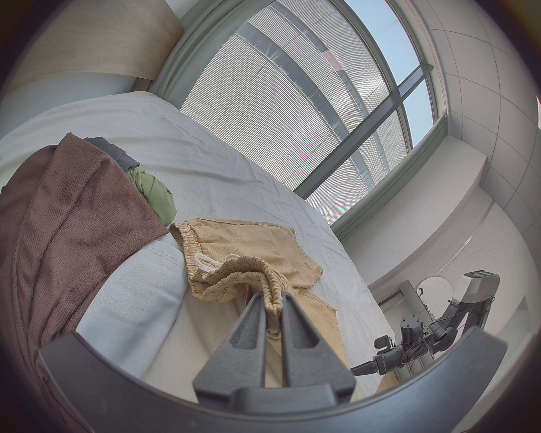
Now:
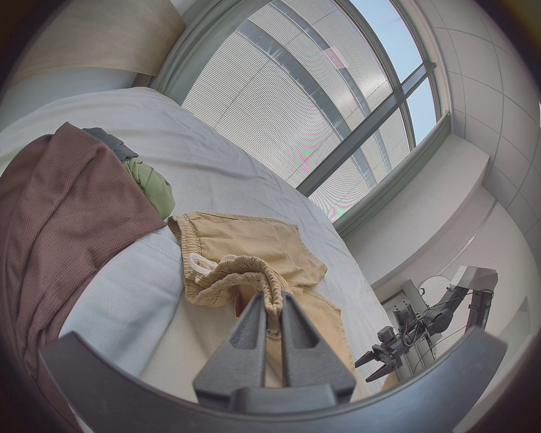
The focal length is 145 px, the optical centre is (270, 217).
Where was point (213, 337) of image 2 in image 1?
[214, 335]
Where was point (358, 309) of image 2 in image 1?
[354, 309]
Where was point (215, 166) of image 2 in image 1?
[214, 172]
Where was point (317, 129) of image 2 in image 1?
[315, 132]
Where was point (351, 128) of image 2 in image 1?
[349, 129]
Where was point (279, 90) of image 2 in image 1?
[277, 94]
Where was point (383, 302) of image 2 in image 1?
[380, 303]
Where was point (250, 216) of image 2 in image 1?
[248, 221]
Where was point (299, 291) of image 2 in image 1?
[295, 292]
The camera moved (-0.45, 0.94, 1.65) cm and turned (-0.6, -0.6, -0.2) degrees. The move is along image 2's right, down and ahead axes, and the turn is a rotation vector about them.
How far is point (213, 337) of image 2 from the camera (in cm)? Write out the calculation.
In image 1: (214, 335)
Lens distortion: too large to triangulate
Depth: about 15.3 cm
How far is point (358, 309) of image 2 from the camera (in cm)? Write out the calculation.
In image 1: (354, 309)
Lens distortion: too large to triangulate
Depth: about 48.8 cm
